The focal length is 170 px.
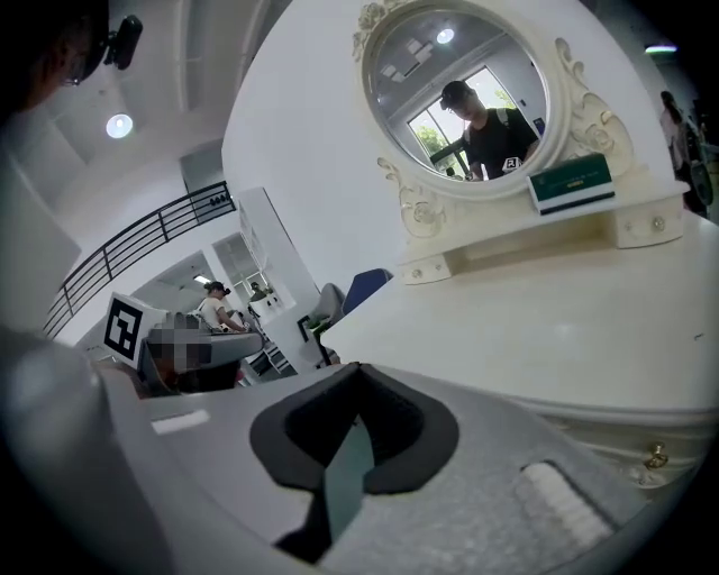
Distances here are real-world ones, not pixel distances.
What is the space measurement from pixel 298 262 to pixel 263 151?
98.7 centimetres

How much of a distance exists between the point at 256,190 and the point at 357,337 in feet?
5.464

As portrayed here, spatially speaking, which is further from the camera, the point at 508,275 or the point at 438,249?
the point at 438,249

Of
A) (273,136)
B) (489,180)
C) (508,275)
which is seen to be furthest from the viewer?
(273,136)

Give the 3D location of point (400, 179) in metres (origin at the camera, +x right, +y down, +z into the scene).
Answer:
(0.127, -0.323, 0.468)

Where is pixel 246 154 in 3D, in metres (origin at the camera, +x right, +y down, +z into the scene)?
(-1.169, -1.343, 1.315)

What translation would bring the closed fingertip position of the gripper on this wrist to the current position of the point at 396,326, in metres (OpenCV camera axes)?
(0.086, 0.039, 0.249)

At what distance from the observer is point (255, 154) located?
115.9 centimetres

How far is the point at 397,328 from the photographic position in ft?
1.128

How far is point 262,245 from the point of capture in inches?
52.93

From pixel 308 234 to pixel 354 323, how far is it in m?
0.901

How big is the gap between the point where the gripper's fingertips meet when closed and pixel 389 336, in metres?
0.244

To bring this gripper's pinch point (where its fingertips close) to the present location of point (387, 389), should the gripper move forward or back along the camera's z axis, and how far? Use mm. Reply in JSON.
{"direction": "back", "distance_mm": 29}

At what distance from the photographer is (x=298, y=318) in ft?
4.696

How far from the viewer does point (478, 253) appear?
399mm

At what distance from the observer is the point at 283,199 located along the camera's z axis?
117.9cm

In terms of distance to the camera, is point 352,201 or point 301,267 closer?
point 352,201

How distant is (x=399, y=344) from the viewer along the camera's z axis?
0.965 feet

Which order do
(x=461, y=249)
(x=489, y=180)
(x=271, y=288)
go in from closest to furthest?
1. (x=489, y=180)
2. (x=461, y=249)
3. (x=271, y=288)

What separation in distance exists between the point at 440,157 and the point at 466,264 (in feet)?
0.980

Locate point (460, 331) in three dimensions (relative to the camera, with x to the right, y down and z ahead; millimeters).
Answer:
(158, 76, 238)

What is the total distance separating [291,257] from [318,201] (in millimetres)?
746

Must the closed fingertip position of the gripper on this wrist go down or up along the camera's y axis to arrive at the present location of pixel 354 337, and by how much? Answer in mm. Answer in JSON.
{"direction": "down", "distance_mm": 79}

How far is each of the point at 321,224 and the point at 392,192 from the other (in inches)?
21.61

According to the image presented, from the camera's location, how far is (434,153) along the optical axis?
369mm

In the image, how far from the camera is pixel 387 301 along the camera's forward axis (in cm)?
49.9

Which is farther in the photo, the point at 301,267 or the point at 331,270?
the point at 301,267
